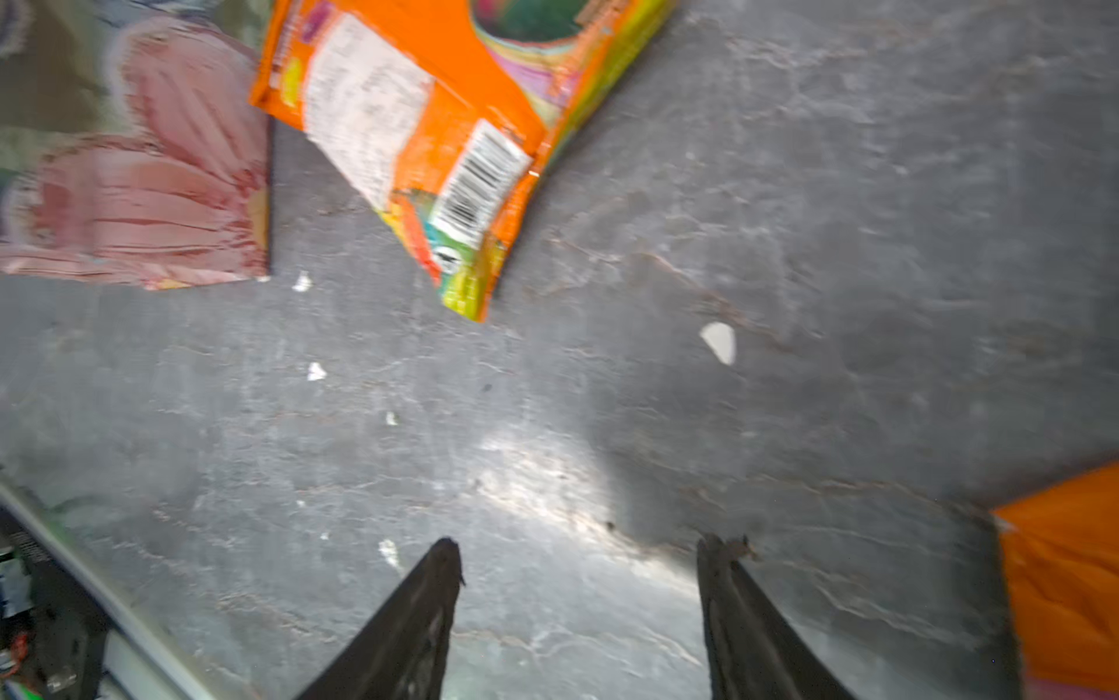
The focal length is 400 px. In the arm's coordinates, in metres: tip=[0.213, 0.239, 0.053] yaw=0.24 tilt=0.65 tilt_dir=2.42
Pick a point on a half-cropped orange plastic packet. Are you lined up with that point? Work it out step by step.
Half-cropped orange plastic packet: at (440, 95)
Where the gripper would land if lowered straight down: (620, 503)
Gap right in the picture ≈ -0.047 m
Gap up in the picture ≈ 0.124 m
Picture right, in the arm's axes = (cos(yaw), sin(yaw)) = (cos(0.24), sin(0.24)) = (0.971, 0.238)
Picture up, in the arm's axes = (-sin(yaw), cos(yaw)) = (-0.238, 0.971)
Move = gap right × picture right + gap up × picture up = -0.047 × (0.971, 0.238) + 0.124 × (-0.238, 0.971) = (-0.075, 0.109) m
New position = tip + move = (0.213, 0.239) + (-0.075, 0.109) = (0.138, 0.348) m
Length of the move = √((-0.075)² + 0.109²) = 0.132 m
Lined up (within 0.02 m)? 0.132 ≥ 0.02, so no
